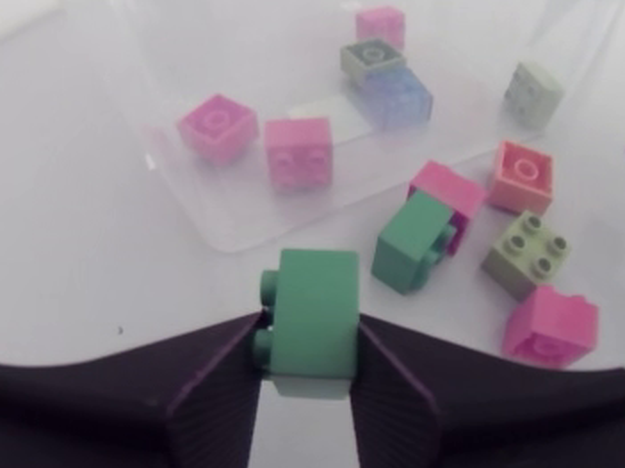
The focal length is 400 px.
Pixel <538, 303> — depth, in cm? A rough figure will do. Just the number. 14
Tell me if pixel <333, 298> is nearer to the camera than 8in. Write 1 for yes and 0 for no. 1
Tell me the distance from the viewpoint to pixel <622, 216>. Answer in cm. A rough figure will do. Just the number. 19
